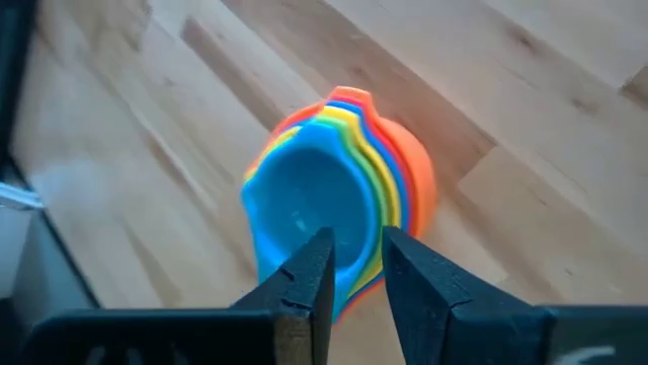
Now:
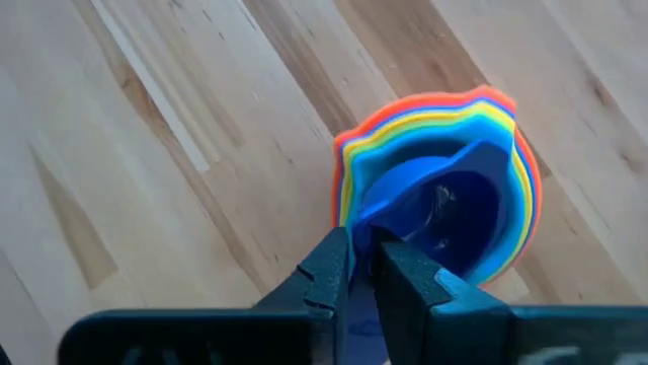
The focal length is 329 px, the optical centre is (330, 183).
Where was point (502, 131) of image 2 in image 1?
[346, 133]
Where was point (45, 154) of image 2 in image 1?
[125, 219]
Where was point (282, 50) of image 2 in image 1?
[241, 96]
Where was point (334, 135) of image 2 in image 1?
hidden
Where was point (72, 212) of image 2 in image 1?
[147, 258]
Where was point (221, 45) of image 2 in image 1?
[202, 106]
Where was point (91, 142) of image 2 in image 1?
[146, 204]
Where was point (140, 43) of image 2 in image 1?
[156, 121]
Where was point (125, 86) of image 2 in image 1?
[155, 157]
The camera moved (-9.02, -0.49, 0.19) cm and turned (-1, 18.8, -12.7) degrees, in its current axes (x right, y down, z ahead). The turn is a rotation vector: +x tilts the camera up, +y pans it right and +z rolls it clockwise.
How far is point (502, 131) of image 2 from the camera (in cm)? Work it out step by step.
Same point in image 1: (346, 133)
Lens distortion: small
Corrected for the turn = (346, 133) rotated by (1, -18.8, 12.7) degrees = (248, 118)
Disparity in x = 248 - 502 = -254 px
Pixels from centre = 248 - 330 = -82 px
Depth = (focal length × move right - pixels from centre × move ahead) / disparity = (329 × (-9.02) - (-82) × 0.19) / (-254) = (-2967.58 - (-15.58)) / (-254) = -2952 / (-254) = 11.6 cm
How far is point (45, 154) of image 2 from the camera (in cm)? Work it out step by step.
Same point in image 1: (125, 219)
Lens distortion: small
Corrected for the turn = (125, 219) rotated by (1, -18.8, 12.7) degrees = (-75, 148)
Disparity in x = -75 - 45 = -120 px
Pixels from centre = -75 - 330 = -405 px
Depth = (focal length × move right - pixels from centre × move ahead) / disparity = (329 × (-9.02) - (-405) × 0.19) / (-120) = (-2967.58 - (-76.95)) / (-120) = -2890.63 / (-120) = 24.1 cm
